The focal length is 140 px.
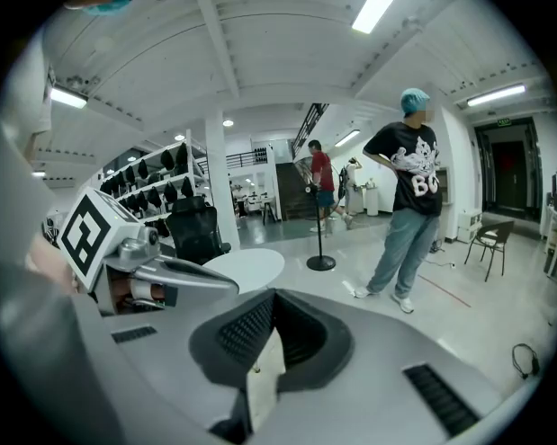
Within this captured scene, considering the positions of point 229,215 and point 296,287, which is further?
point 229,215

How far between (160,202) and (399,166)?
2.39m

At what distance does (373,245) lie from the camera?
205.8 centimetres

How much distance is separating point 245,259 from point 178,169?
60.96 inches

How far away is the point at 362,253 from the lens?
187.6 cm

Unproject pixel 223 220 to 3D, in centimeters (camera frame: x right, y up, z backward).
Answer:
(-83.5, 2.7, -197.7)

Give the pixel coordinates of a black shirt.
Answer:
(408, 189)

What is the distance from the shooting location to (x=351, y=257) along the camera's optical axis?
6.069 feet

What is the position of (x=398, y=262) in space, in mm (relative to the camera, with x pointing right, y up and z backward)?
(899, -298, -801)

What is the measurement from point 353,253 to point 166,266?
7.505 ft

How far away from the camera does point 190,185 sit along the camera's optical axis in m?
1.36

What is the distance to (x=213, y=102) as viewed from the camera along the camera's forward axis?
1.63m

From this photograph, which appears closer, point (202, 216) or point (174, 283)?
point (174, 283)

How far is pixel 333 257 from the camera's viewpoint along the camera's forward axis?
6.413 ft

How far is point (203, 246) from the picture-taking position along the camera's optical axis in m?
1.25

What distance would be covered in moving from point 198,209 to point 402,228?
1.72 metres

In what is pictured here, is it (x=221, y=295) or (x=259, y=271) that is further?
(x=259, y=271)

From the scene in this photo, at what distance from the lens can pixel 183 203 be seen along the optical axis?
116.8 cm
